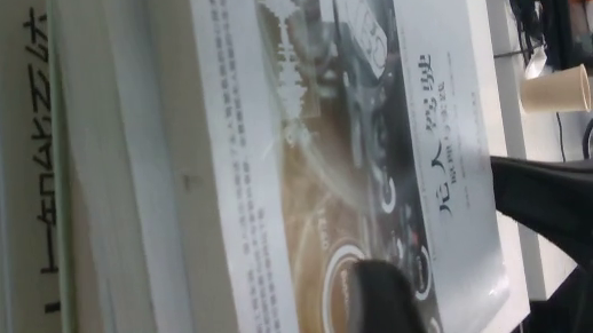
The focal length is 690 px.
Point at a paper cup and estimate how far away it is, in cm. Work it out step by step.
Pixel: (554, 92)
Edge pixels: (553, 72), (557, 111)
Size in pixels = sqrt((557 - 553)**2 + (111 - 72)**2) = 39 px
True size ~ 5.9 cm
Distance from the camera = focal length * true size / size in pixels = 690 * 5.9 / 39 = 104.4 cm
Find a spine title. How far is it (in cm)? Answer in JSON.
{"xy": [47, 216], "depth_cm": 24.3}
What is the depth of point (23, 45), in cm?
24.4
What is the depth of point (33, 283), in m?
0.235
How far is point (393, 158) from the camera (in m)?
0.267
